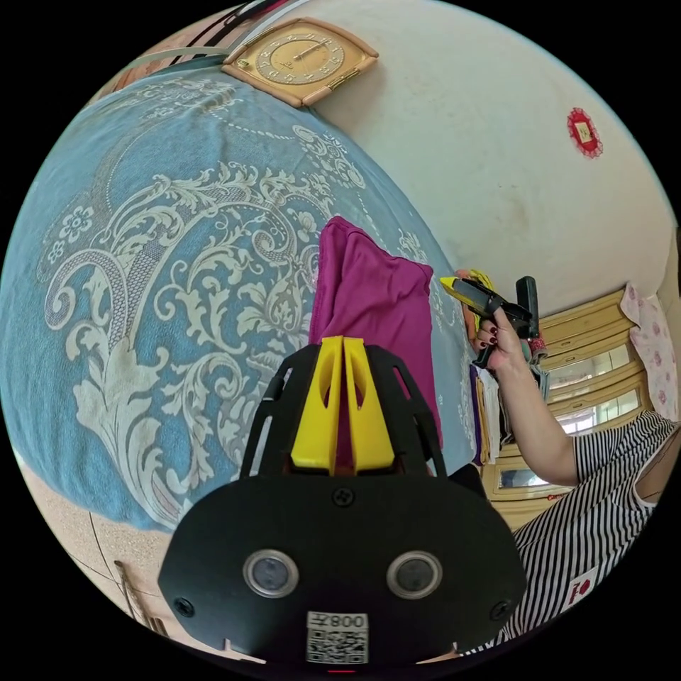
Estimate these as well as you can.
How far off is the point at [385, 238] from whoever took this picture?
approx. 17.3 inches
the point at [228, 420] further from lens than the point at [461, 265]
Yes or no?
no
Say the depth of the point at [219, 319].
approx. 5.7 inches
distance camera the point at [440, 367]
approx. 19.3 inches
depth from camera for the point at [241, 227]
approx. 6.9 inches
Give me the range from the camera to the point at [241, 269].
approx. 6.6 inches
